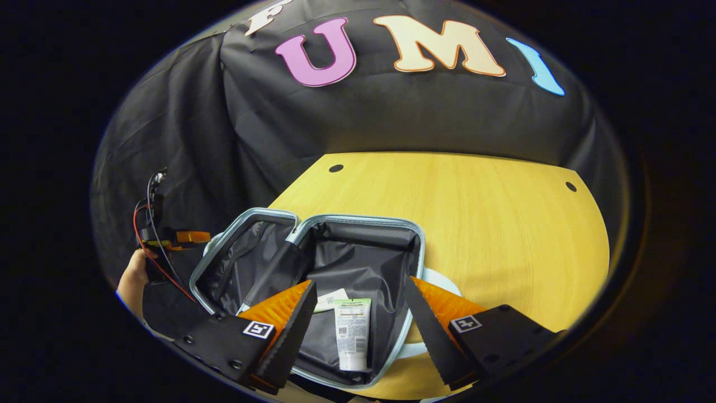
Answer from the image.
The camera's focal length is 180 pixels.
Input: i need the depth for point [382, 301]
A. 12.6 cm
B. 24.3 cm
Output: B.
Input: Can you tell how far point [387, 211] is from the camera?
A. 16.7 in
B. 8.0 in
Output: A.
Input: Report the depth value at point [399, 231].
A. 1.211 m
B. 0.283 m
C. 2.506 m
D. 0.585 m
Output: B.
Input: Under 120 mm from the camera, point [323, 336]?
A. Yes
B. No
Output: B.
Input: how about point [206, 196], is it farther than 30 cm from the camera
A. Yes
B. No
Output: A.
